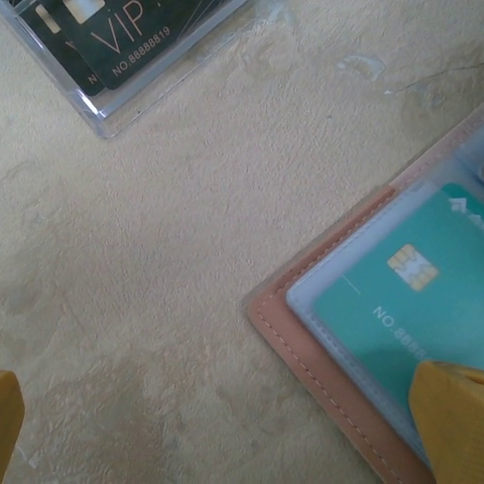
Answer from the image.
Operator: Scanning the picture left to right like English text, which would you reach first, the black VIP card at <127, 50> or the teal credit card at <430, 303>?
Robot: The black VIP card
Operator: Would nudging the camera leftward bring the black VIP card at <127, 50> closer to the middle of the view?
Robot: Yes
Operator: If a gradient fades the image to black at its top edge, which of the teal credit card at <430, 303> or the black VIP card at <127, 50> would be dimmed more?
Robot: The black VIP card
